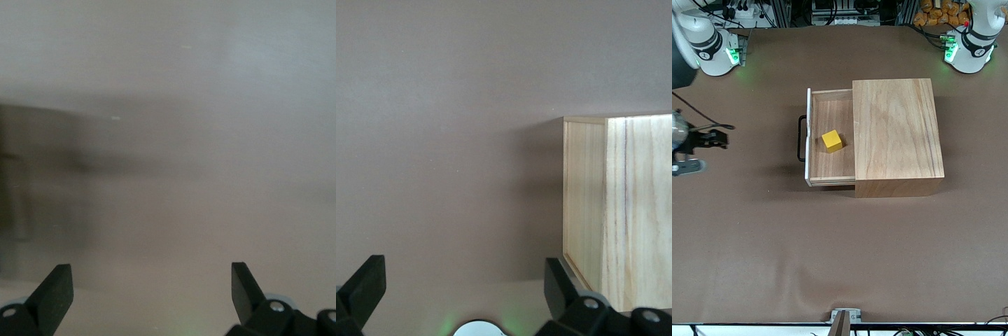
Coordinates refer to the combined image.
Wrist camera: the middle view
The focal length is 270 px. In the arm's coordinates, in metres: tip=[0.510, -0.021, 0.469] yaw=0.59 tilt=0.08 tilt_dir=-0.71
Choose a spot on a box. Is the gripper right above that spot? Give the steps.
Box: at (648, 209)
Going straight down, the gripper lands at: (473, 164)
Gap right in the image ≈ 0.286 m
Gap up in the image ≈ -0.052 m
Image right, in the arm's axes = (cos(yaw), sin(yaw)) = (cos(0.59), sin(0.59)) = (0.831, 0.556)
Image up, in the arm's axes = (-sin(yaw), cos(yaw)) = (-0.556, 0.831)
Move = gap right × image right + gap up × image up = 0.286 × (0.831, 0.556) + (-0.052) × (-0.556, 0.831) = (0.267, 0.116) m
Goal = tip + move = (0.510, -0.021) + (0.267, 0.116) = (0.777, 0.095) m
Length of the move = √(0.267² + 0.116²) = 0.291 m
Lined up (within 0.02 m)? 0.291 ≥ 0.02, so no
